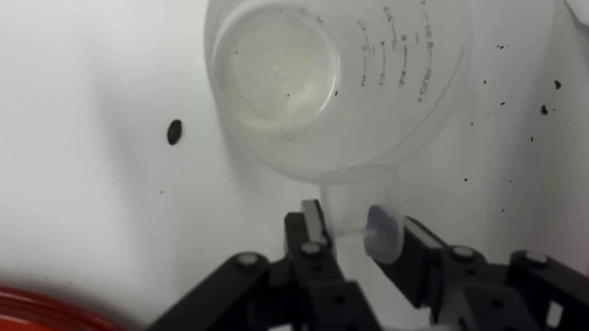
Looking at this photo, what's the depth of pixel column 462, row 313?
0.097 m.

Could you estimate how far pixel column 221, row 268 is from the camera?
0.116 m.

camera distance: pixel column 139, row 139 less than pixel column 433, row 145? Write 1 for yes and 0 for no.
1

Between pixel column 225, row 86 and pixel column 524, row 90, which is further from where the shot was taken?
Pixel column 524, row 90.

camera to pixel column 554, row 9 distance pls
0.252 m.

